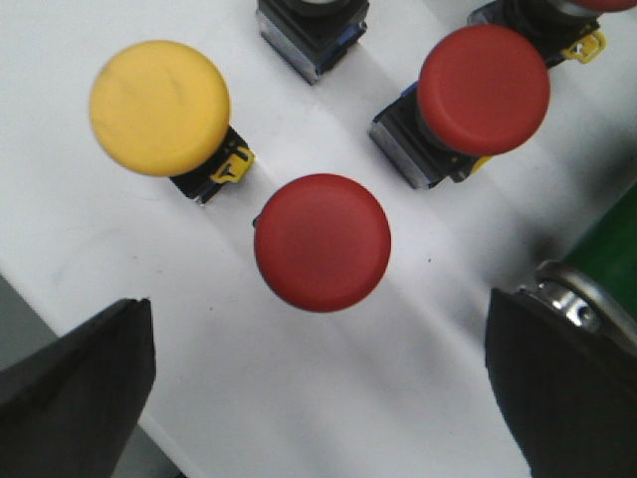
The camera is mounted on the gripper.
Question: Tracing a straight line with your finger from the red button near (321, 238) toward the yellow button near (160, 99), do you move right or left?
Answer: Left.

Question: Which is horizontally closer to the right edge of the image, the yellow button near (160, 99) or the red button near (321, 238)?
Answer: The red button.

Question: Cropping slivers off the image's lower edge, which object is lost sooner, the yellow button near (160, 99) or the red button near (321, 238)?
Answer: The red button.

